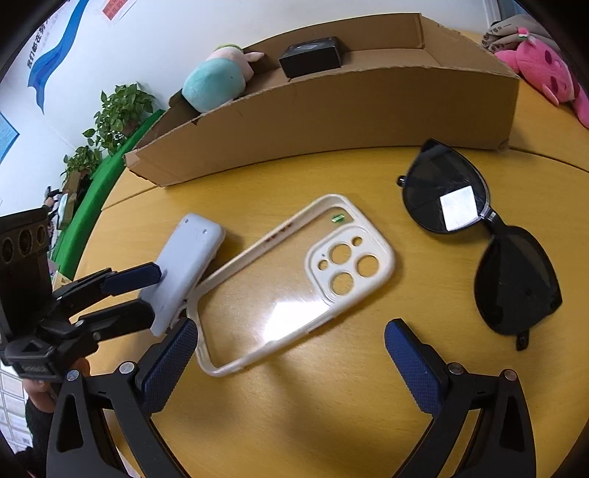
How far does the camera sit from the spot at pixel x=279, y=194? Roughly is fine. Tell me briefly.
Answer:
Around 185 millimeters.
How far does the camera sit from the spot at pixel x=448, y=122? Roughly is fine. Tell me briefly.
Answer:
Around 113 millimeters.
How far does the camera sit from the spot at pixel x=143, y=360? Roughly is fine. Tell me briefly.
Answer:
Around 66 millimeters.
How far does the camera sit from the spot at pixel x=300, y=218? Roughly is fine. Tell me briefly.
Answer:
Around 159 millimeters.
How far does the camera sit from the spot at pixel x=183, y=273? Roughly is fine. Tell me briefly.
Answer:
Around 156 millimeters.
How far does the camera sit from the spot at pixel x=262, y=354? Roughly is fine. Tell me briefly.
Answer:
Around 130 millimeters.
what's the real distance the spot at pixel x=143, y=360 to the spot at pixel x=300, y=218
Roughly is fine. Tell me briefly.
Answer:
It comes to 130 millimeters.
